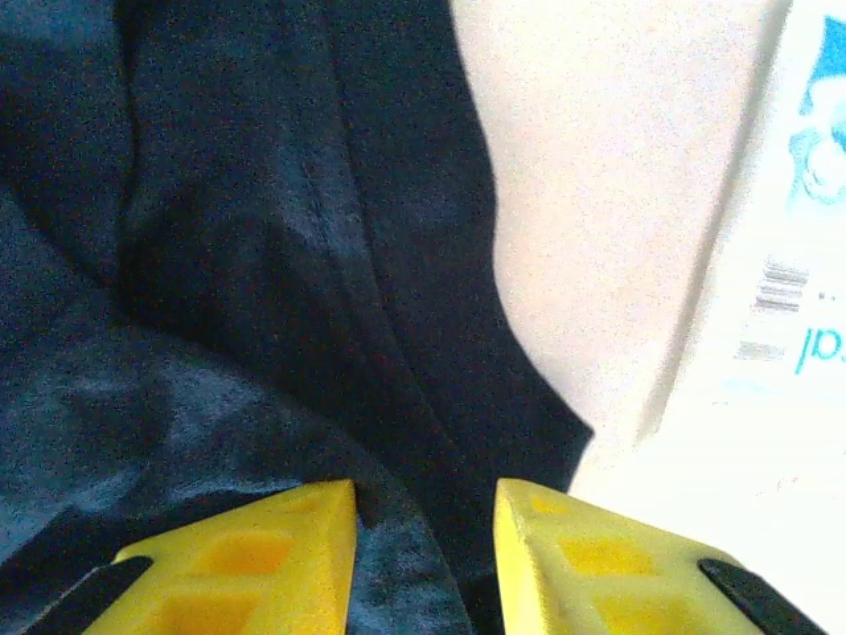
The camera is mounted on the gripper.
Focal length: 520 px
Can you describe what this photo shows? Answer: Dark, navy or black fabric with visible seams lies over the left and middle of a pale surface. On the right is a white package or printed item with blue-green markings and a barcode. Two yellow gripper fingers reach in from the bottom edge.
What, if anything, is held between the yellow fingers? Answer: Nothing appears clearly gripped; dark fabric is visible between them.
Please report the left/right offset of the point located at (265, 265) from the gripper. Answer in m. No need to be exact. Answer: 0.03 metres to the left.
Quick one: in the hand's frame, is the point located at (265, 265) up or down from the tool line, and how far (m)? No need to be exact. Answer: 0.04 metres up.
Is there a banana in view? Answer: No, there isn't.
